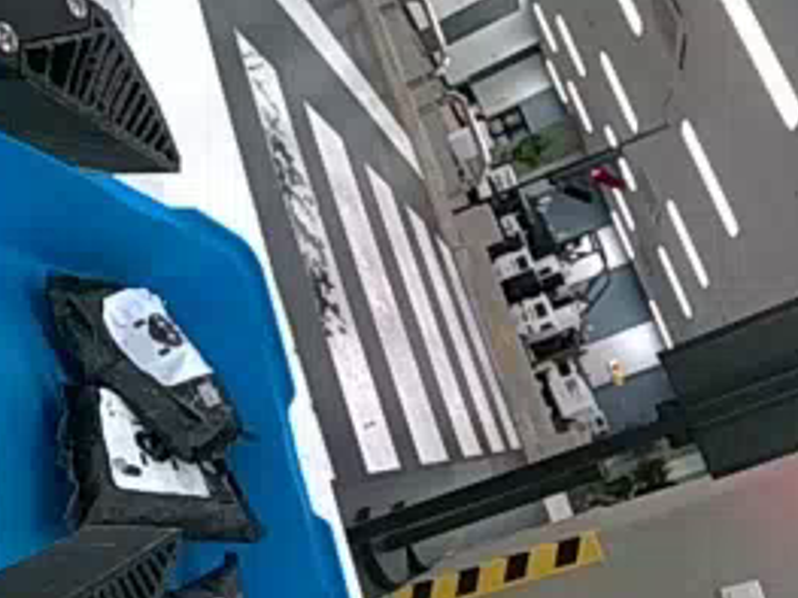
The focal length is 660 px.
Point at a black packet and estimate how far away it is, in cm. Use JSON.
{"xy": [125, 350], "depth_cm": 36.6}
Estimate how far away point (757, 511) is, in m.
2.12
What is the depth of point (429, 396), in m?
4.07
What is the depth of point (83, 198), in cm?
35.0
